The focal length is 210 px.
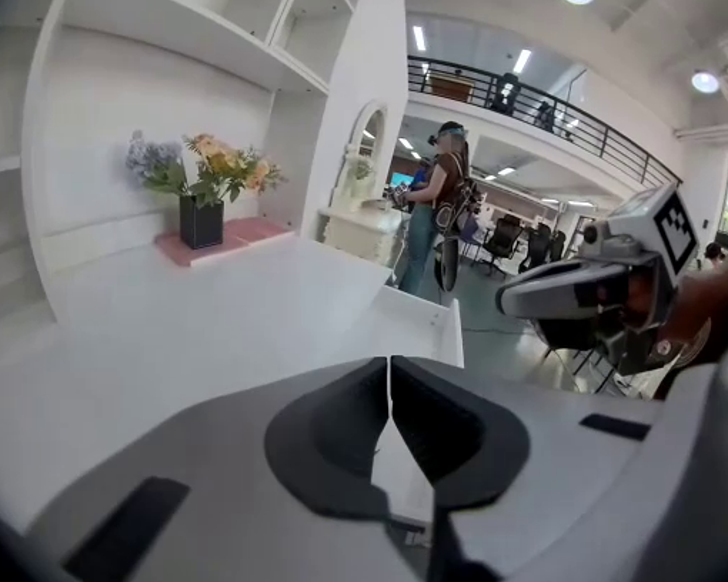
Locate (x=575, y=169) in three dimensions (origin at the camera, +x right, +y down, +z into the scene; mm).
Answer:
(3807, -2086, 2388)

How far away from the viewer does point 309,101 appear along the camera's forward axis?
1.802 feet

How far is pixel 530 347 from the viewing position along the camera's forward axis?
1848 mm

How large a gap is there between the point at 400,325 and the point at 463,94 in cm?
456.5

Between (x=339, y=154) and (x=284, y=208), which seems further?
(x=339, y=154)

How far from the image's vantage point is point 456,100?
263.0cm

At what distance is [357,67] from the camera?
0.866 meters

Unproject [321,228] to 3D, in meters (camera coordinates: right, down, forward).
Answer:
(-0.289, -0.412, 1.400)

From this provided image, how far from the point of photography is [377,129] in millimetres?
1495

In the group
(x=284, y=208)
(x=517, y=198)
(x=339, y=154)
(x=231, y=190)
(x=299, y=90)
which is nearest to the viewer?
(x=231, y=190)

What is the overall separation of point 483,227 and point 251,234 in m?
3.874

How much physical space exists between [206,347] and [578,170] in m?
5.083

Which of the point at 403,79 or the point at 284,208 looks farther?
the point at 403,79

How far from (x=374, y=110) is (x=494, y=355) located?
2.209 meters

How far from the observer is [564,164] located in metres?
2.450

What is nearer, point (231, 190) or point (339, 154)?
point (231, 190)

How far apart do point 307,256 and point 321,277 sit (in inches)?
5.02

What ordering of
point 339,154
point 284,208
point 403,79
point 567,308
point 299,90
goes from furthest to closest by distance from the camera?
point 403,79, point 339,154, point 284,208, point 299,90, point 567,308

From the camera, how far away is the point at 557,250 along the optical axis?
8.633ft

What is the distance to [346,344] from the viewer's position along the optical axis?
0.546 m

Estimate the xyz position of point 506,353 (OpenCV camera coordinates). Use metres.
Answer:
(1.286, 0.615, 1.735)

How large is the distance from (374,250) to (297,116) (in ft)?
2.679

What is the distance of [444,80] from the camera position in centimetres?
268.6
